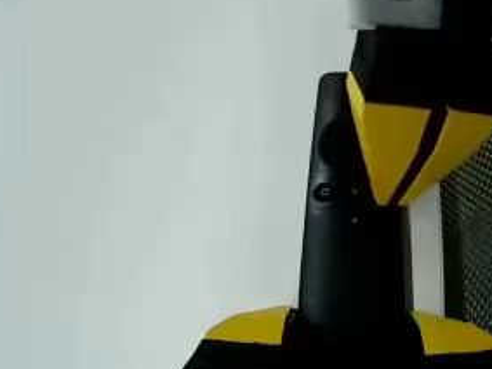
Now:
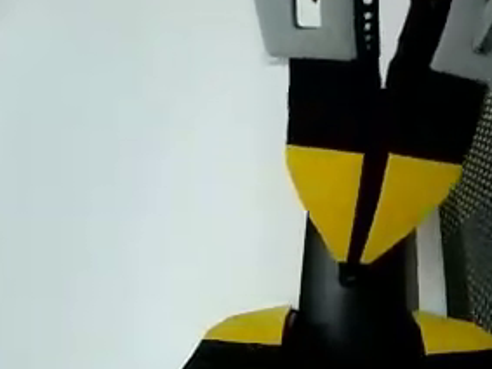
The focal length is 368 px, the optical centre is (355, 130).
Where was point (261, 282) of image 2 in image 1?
[260, 283]
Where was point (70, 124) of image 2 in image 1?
[73, 107]
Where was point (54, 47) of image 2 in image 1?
[60, 28]
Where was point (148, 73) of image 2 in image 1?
[155, 60]
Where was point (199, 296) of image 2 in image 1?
[199, 290]
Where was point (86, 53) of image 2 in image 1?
[92, 35]
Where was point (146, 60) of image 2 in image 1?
[154, 46]
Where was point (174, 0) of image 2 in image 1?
out of view
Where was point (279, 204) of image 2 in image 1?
[284, 201]
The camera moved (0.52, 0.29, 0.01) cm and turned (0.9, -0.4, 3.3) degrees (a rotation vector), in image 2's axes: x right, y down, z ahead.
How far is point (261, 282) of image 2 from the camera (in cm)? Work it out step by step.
Same point in image 1: (260, 283)
Lens distortion: too large to triangulate
Depth by eye ≈ 13.4 cm
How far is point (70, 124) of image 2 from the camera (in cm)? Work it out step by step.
Same point in image 1: (73, 107)
Lens distortion: too large to triangulate
Depth by eye ≈ 18.3 cm
